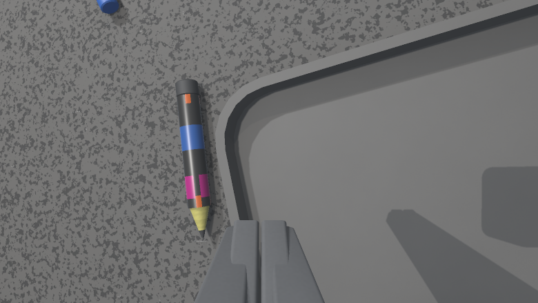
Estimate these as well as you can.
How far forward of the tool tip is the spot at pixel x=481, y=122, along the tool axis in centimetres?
12.9 centimeters
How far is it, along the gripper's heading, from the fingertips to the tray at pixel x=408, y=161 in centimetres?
12.9 centimeters
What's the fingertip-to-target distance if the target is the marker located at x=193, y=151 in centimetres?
17.6 centimeters
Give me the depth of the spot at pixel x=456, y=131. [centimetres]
21.9 centimeters
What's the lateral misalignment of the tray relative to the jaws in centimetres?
Right: 9.8 centimeters
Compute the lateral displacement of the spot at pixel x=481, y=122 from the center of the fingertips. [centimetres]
Right: 13.9 centimeters
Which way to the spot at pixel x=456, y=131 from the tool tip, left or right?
Right
